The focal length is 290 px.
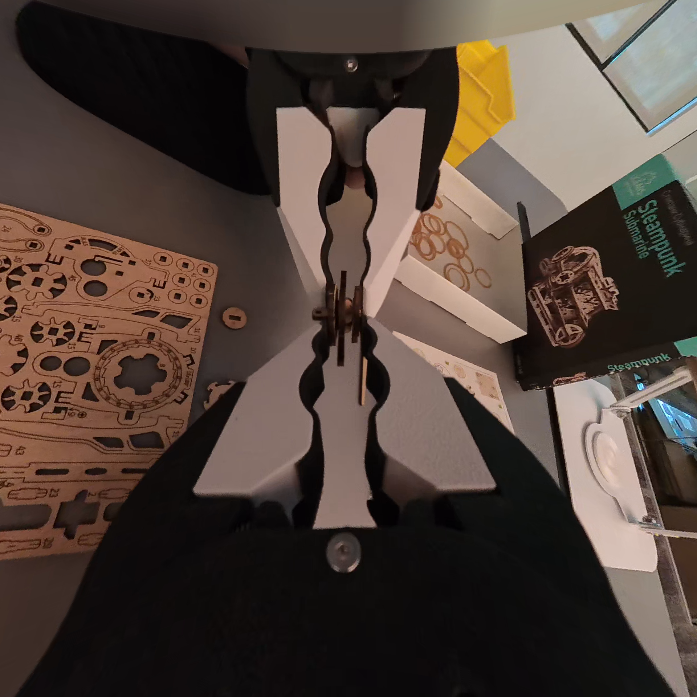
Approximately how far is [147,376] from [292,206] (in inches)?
4.81

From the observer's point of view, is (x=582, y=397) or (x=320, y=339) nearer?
(x=320, y=339)

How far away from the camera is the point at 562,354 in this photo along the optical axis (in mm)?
298

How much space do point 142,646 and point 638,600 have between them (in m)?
0.495

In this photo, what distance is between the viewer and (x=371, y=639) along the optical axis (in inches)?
1.62

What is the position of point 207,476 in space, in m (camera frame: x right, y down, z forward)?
(-0.032, 0.029, 0.067)

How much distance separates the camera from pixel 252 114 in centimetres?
13.3

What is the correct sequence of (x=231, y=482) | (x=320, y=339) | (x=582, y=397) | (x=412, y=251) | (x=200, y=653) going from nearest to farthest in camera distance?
(x=200, y=653)
(x=231, y=482)
(x=320, y=339)
(x=412, y=251)
(x=582, y=397)

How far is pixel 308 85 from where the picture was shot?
0.441ft

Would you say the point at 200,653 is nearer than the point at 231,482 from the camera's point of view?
Yes

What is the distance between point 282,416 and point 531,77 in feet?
10.018

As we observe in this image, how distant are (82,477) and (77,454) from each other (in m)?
0.011

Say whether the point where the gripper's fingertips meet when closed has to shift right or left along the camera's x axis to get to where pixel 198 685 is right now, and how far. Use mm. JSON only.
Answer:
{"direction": "left", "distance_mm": 18}

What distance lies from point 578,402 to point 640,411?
2765mm

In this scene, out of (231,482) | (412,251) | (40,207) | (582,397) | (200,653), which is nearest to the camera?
(200,653)

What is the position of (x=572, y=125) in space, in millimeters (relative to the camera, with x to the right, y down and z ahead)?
(1723, -1717, 2251)

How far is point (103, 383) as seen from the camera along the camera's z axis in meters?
0.153

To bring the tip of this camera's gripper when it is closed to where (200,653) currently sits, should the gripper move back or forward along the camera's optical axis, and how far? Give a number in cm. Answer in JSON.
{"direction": "back", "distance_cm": 11.3}

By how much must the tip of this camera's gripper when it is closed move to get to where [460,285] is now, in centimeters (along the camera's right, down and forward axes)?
(13.3, -6.1, 19.1)

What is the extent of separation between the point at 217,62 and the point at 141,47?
0.056 metres

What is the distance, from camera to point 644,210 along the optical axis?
0.273m

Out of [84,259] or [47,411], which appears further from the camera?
[84,259]

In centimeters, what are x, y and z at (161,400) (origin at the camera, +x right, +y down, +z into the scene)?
(-10.4, 2.9, 16.3)

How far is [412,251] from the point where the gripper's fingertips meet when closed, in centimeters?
20.6

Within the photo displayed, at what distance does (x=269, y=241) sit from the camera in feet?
0.772

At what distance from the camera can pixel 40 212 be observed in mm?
166

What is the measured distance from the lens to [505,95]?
1.142 feet
